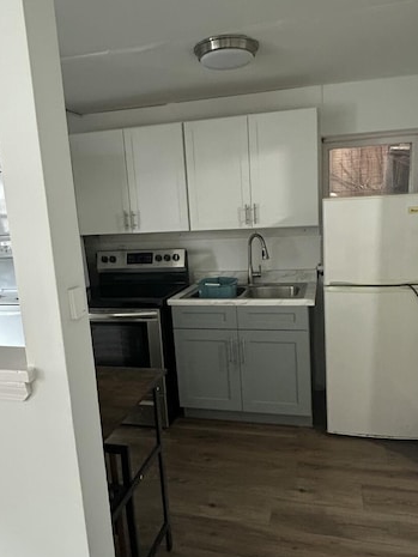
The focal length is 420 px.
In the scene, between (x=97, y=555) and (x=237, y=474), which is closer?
(x=97, y=555)

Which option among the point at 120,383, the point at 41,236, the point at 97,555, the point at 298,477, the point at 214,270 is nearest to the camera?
the point at 41,236

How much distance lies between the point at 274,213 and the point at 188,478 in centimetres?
181

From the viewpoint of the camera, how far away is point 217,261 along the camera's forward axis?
3.51 metres

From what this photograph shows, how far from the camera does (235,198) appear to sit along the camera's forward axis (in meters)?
3.07

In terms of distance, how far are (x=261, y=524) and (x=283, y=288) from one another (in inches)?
64.5

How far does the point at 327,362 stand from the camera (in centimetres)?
273

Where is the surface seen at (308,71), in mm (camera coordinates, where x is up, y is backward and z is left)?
(1346, -2745, -649)

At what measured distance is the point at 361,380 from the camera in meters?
2.68

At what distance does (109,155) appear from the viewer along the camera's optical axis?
3.27m

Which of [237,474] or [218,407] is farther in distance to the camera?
[218,407]

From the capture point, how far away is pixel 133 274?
11.9 ft

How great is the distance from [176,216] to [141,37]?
1.33 m

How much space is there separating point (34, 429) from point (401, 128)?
9.80 ft

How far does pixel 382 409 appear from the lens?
267cm

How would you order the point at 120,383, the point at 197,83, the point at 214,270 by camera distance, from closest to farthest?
1. the point at 120,383
2. the point at 197,83
3. the point at 214,270

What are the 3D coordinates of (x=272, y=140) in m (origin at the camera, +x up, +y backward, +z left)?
(0.95, -2.93, -0.44)

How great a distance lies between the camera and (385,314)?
2570 millimetres

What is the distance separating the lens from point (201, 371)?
3042 millimetres

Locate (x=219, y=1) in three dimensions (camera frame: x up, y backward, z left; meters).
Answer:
(1.14, -1.75, -0.05)

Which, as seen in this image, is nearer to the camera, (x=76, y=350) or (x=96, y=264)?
(x=76, y=350)

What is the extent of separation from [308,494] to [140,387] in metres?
1.22

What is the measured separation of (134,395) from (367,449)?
5.68ft
